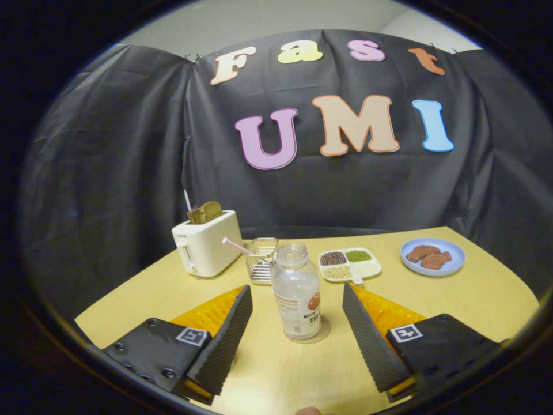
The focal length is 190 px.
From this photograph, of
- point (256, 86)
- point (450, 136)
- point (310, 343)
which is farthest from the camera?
point (256, 86)

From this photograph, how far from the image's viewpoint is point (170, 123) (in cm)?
81.7

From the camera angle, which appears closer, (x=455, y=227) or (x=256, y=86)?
(x=455, y=227)

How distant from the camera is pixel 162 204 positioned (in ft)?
2.714

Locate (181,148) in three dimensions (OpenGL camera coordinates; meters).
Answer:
(-0.527, 0.367, -0.891)

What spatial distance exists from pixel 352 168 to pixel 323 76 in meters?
0.529

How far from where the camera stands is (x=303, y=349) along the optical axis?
20.4 centimetres

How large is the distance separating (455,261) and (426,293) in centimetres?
16.0

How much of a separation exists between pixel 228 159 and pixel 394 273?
86.6cm

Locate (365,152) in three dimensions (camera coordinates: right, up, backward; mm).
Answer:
(352, 261, -675)

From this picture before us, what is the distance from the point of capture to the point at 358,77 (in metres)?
0.598

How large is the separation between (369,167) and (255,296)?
2.191 feet

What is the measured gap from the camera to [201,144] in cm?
90.7

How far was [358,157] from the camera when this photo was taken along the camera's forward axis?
690 millimetres

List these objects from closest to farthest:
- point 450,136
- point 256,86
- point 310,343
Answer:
point 310,343, point 450,136, point 256,86

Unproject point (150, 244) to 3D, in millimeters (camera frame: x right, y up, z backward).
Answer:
(-629, -196, -759)

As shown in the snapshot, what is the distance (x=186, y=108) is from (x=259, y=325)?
1.180 m

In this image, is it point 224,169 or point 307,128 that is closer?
point 307,128

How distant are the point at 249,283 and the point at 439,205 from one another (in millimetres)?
796

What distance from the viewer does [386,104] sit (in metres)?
0.587

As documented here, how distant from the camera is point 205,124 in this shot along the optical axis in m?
0.891

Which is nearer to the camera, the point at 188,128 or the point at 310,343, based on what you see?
the point at 310,343

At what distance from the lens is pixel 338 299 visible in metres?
0.312
